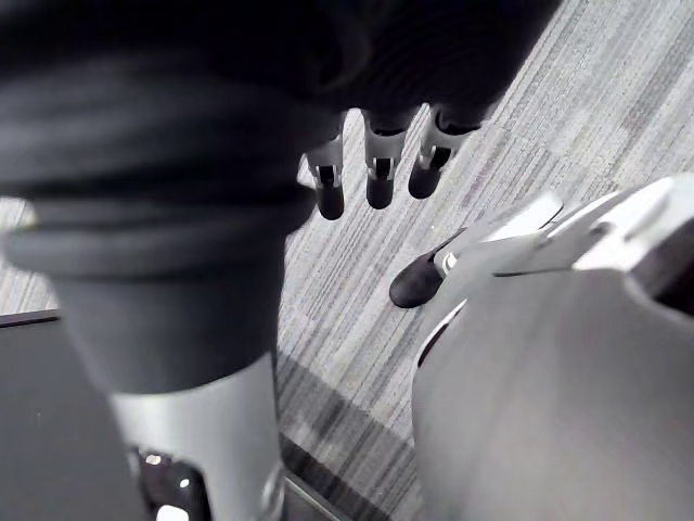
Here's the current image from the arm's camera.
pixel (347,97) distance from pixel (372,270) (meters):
0.576
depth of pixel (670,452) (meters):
0.066
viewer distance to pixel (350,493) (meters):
0.652
